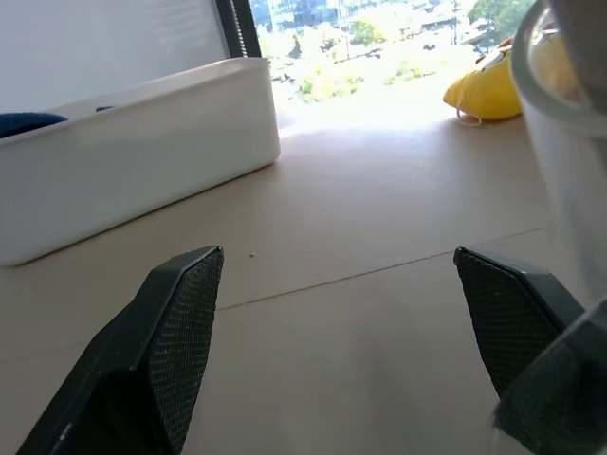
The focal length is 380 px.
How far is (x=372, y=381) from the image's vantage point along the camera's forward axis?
12.1cm

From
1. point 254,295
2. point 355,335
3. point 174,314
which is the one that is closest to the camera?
point 174,314

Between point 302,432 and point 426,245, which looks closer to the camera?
point 302,432

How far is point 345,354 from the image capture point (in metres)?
0.134

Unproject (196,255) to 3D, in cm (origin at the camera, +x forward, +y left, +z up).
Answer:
(9.0, 2.5, -0.6)

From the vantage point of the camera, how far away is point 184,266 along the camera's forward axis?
0.264 ft

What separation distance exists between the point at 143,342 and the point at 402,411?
0.080 meters

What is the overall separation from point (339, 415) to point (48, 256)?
9.78 inches

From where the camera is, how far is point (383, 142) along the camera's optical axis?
336 millimetres

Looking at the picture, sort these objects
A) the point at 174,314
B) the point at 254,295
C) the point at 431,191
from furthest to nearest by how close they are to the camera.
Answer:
the point at 431,191 > the point at 254,295 > the point at 174,314

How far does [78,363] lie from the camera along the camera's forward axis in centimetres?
6.0

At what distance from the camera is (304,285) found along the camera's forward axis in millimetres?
179

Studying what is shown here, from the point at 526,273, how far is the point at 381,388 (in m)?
0.062

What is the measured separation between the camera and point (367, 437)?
4.18 inches

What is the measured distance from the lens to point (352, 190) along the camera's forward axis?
26.3 cm

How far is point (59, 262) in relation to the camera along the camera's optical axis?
0.258 metres

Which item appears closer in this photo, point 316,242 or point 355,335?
point 355,335

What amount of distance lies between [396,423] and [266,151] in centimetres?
24.8

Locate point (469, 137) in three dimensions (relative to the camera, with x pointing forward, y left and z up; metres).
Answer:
(0.307, -0.133, 0.074)

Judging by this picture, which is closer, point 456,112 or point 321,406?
point 321,406

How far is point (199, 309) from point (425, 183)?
200 millimetres

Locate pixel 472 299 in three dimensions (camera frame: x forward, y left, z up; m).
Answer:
(0.094, -0.042, -0.017)

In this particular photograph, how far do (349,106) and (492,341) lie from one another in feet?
1.430
